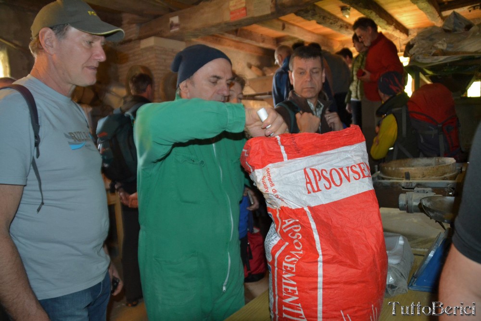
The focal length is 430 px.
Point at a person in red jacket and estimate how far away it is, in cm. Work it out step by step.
Location: (373, 71)
Endpoints: (371, 167), (375, 24)
Span in the image = sqrt((375 - 371)**2 + (167 - 24)**2) = 143 px
Actual span ~ 127.1 cm
Depth = focal length * actual span / span in the image = 430 * 127.1 / 143 = 382.2 cm
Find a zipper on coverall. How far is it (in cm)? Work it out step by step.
Location: (231, 224)
Endpoints: (215, 143), (225, 290)
Span in the image = sqrt((225 - 215)**2 + (290 - 143)**2) = 147 px
Actual span ~ 56.3 cm
Depth = focal length * actual span / span in the image = 430 * 56.3 / 147 = 164.7 cm
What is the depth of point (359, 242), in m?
1.308
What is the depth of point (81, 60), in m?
1.650
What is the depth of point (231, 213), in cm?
164.4
